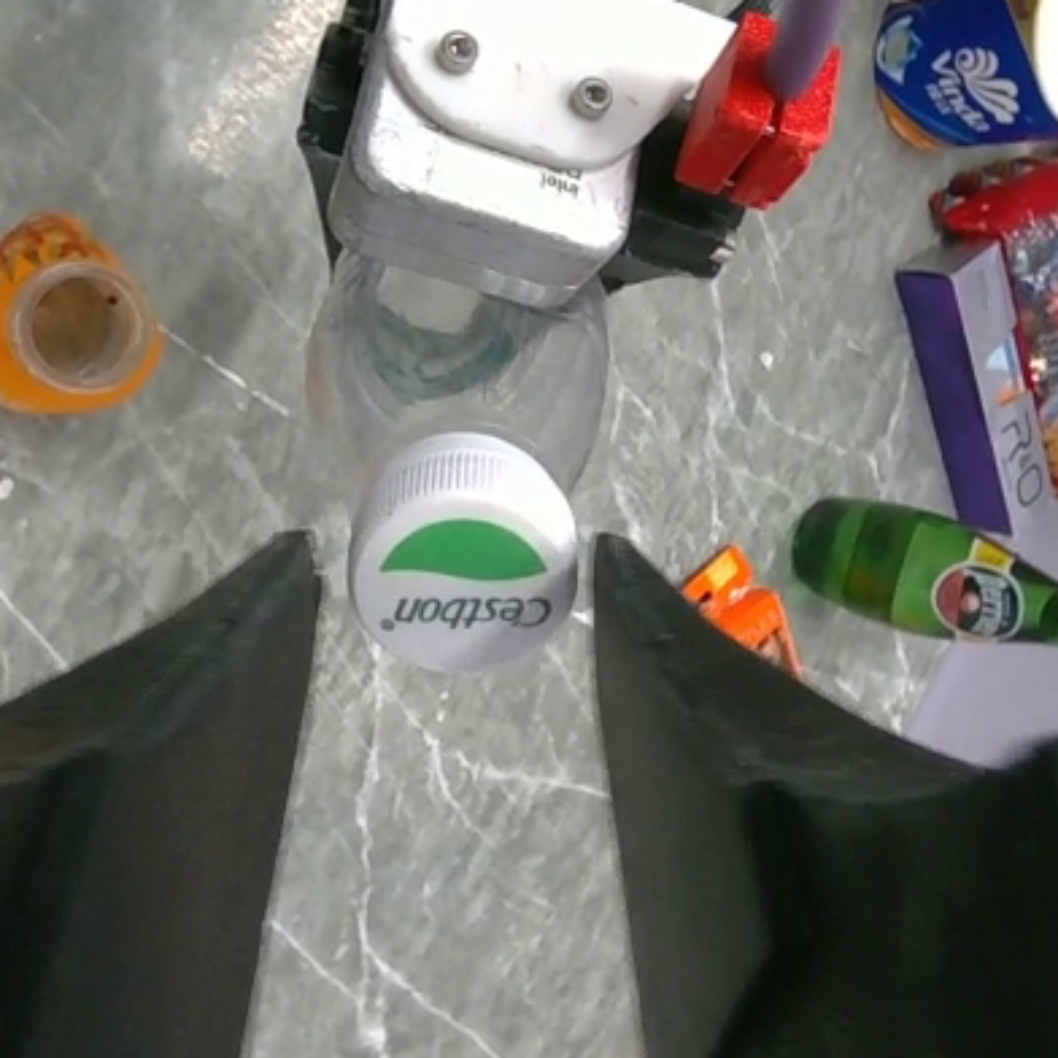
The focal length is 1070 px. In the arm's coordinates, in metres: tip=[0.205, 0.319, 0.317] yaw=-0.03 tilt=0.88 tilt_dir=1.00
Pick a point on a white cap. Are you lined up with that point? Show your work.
White cap: at (462, 557)
Going straight down, the gripper lands at: (449, 560)
Error right in the image ≈ -0.001 m
Error up in the image ≈ 0.001 m
Image right, in the arm's axes = (cos(yaw), sin(yaw)) = (cos(-0.03), sin(-0.03)) = (1.000, -0.030)
Image up, in the arm's axes = (-sin(yaw), cos(yaw)) = (0.030, 1.000)
Move = error right * image right + error up * image up = -0.001 * (1.000, -0.030) + 0.001 * (0.030, 1.000) = (-0.001, 0.001) m
Goal = tip + move = (0.205, 0.319) + (-0.001, 0.001) = (0.204, 0.320) m
Distance to move = sqrt((-0.001)^2 + 0.001^2) = 0.001 m
Lined up (within 0.02 m)? 0.001 < 0.02, so yes
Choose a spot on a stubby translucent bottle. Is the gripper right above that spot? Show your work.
Stubby translucent bottle: at (457, 400)
Going straight down, the gripper lands at: (449, 560)
Error right in the image ≈ 0.019 m
Error up in the image ≈ 0.018 m
Image right, in the arm's axes = (cos(yaw), sin(yaw)) = (cos(-0.03), sin(-0.03)) = (1.000, -0.030)
Image up, in the arm's axes = (-sin(yaw), cos(yaw)) = (0.030, 1.000)
Move = error right * image right + error up * image up = 0.019 * (1.000, -0.030) + 0.018 * (0.030, 1.000) = (0.020, 0.017) m
Goal = tip + move = (0.205, 0.319) + (0.020, 0.017) = (0.225, 0.336) m
Distance to move = sqrt(0.020^2 + 0.017^2) = 0.026 m
Lined up (within 0.02 m)? 0.026 >= 0.02, so no
